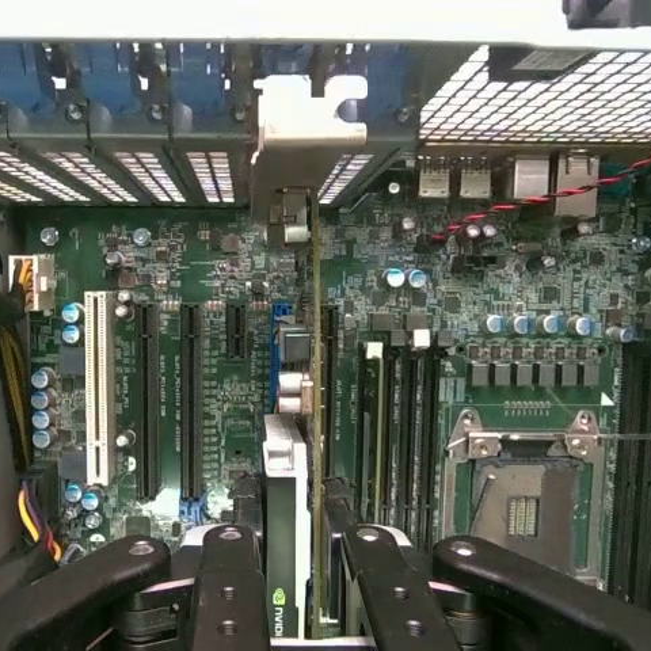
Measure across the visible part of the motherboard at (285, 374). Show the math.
Actual size ≈ 27.2 cm
Edge pixels: (35, 373), (623, 376)
Apparent size = √((623 - 35)² + (376 - 373)²) = 588 px
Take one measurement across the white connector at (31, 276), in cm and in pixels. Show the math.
Actual size ≈ 2.3 cm
Edge pixels: (31, 255), (31, 311)
Apparent size = 311 - 255 = 56 px
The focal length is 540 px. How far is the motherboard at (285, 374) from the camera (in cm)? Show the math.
Distance = focal length · actual size / apparent size = 540 · 27.2 / 588 = 25.0 cm
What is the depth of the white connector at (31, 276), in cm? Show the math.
Distance = focal length · actual size / apparent size = 540 · 2.3 / 56 = 22.2 cm
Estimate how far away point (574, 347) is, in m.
0.25
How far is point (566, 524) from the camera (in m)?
0.25
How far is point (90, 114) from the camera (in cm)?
13.1
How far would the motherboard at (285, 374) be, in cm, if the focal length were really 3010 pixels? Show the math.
Distance = focal length · actual size / apparent size = 3010 · 27.2 / 588 = 139.2 cm
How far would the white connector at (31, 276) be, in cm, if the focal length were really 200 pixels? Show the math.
Distance = focal length · actual size / apparent size = 200 · 2.3 / 56 = 8.2 cm
